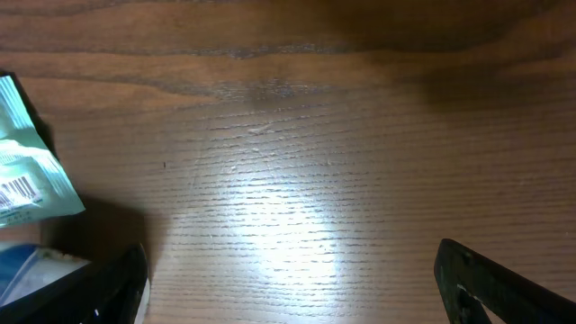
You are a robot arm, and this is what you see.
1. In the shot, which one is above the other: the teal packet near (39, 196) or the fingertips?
the teal packet near (39, 196)
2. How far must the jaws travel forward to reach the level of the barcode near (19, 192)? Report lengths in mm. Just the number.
72
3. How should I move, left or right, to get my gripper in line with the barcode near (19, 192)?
left
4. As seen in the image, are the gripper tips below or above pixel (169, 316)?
above
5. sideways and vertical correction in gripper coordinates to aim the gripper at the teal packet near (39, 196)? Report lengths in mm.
left: 150; down: 22
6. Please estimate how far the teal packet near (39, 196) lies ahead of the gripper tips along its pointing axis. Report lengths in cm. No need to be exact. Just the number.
8
